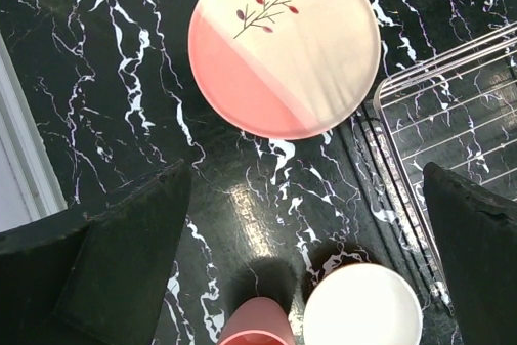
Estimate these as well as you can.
If a conveyor moved the pink cup sideways until it reached the gripper, would it carry the pink cup right or left in the camera image? -> right
Which sideways error, left or right from the camera's view, does the gripper have when the pink cup is the reference? -> right
